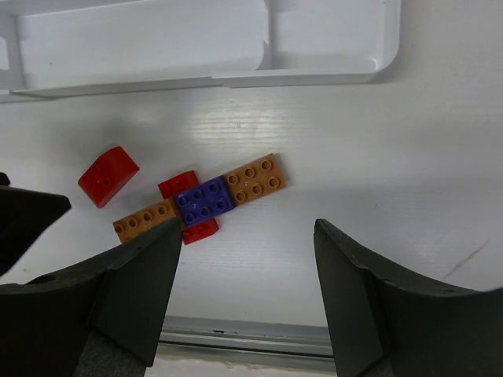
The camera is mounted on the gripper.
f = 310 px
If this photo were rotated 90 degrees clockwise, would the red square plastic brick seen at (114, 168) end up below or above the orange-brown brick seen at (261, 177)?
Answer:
above
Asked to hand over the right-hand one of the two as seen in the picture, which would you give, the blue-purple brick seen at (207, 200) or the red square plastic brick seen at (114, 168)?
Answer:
the blue-purple brick
